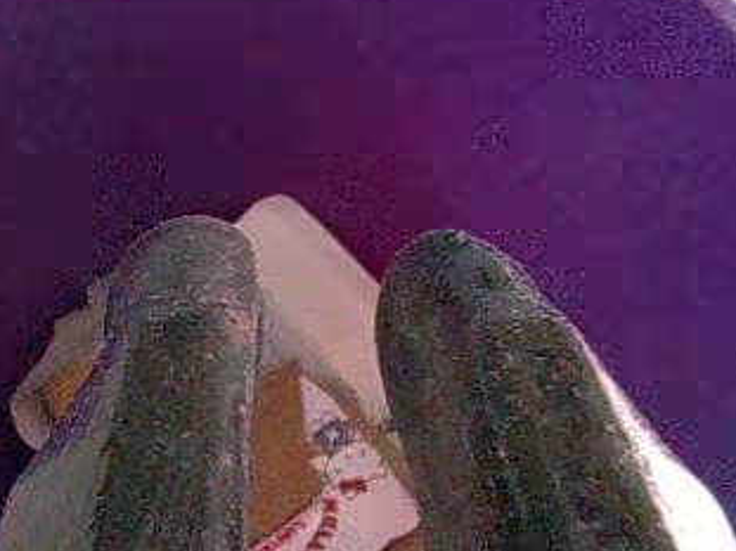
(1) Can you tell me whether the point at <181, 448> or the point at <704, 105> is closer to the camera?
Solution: The point at <181, 448>.
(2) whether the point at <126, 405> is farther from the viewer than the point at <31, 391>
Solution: No.
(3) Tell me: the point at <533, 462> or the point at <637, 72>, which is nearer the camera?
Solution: The point at <533, 462>.
